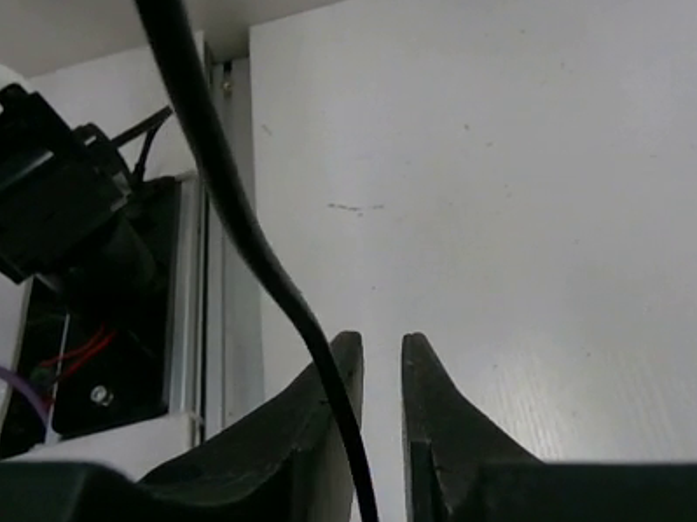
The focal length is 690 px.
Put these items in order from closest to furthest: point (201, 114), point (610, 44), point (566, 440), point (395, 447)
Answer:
1. point (201, 114)
2. point (566, 440)
3. point (395, 447)
4. point (610, 44)

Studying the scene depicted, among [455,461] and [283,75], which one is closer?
[455,461]

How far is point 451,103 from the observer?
1.679 ft

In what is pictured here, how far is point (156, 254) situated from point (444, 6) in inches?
12.75

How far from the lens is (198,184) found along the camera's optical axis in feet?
1.73

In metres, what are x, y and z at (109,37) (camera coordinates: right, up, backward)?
(-0.218, 0.205, -0.645)

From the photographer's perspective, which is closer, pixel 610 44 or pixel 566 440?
pixel 566 440

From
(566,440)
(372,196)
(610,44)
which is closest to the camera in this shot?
(566,440)

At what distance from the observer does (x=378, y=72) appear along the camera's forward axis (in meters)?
0.56

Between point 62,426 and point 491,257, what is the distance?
27.6cm

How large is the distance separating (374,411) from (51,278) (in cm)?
20.4

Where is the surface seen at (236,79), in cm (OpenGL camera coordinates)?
(-10.0, 16.5, -63.1)

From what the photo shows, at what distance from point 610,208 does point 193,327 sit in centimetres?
27.3

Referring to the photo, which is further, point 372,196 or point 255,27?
point 255,27

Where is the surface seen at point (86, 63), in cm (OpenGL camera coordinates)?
(-24.5, 18.6, -66.5)

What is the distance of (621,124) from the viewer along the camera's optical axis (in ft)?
1.49

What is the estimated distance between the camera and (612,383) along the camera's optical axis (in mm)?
346

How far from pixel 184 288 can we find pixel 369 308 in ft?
0.42

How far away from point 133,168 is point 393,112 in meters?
0.20

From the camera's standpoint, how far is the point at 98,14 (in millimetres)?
626

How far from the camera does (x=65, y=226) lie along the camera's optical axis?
1.217 ft

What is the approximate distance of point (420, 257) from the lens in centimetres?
43.1

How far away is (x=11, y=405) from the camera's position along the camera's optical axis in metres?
0.45
